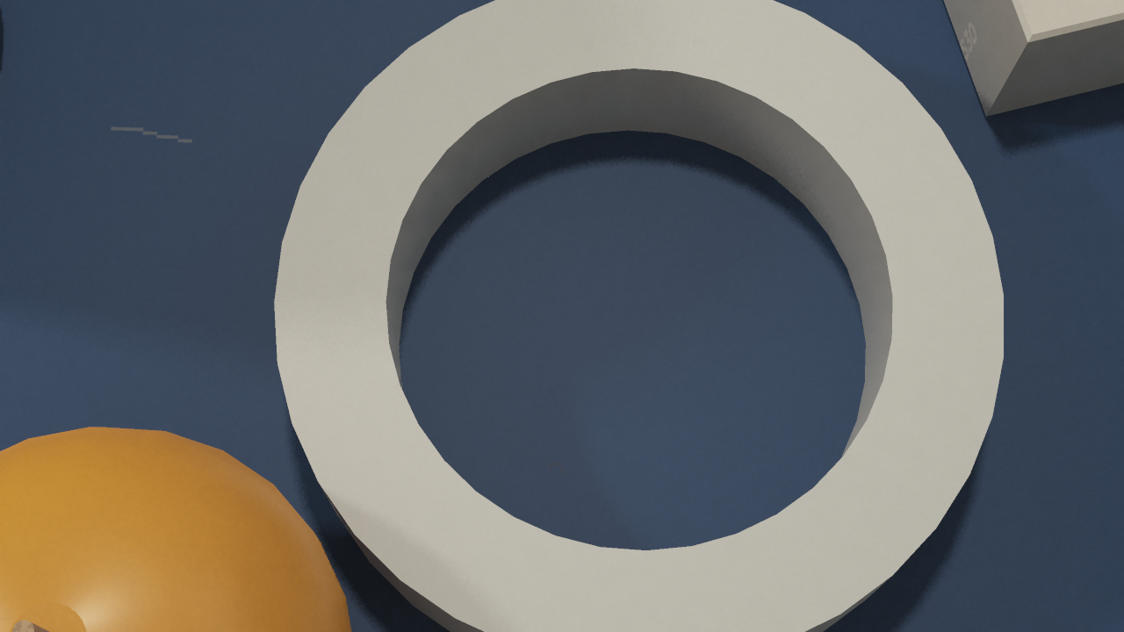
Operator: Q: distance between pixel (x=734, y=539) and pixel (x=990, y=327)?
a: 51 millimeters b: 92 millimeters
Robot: a
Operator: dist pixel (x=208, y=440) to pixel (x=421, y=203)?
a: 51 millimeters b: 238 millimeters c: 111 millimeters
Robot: a
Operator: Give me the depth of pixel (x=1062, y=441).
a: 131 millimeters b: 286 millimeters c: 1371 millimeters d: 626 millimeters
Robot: b
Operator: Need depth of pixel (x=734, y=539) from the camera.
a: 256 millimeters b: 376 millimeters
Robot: a
